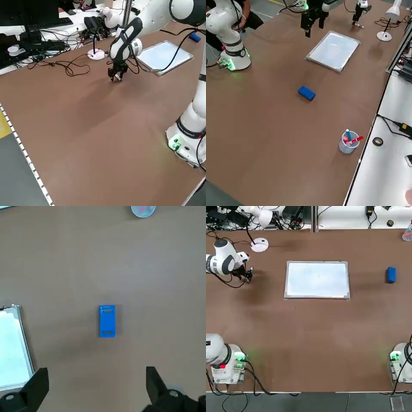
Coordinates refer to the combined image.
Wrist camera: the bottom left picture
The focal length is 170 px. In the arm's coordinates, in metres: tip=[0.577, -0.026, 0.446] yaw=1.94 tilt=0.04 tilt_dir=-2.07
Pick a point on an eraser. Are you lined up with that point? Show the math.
Eraser: at (107, 320)
Going straight down, the gripper lands at: (109, 315)
Error right in the image ≈ -0.005 m
Error up in the image ≈ -0.016 m
Image right, in the arm's axes = (cos(yaw), sin(yaw)) = (cos(1.94), sin(1.94)) = (-0.361, 0.933)
Image up, in the arm's axes = (-sin(yaw), cos(yaw)) = (-0.933, -0.361)
Move = error right × image right + error up × image up = -0.005 × (-0.361, 0.933) + (-0.016) × (-0.933, -0.361) = (0.017, 0.001) m
New position = tip + move = (0.577, -0.026) + (0.017, 0.001) = (0.594, -0.025) m
Distance to move = √(0.017² + 0.001²) = 0.017 m
Lined up (within 0.02 m)? 0.017 < 0.02, so yes
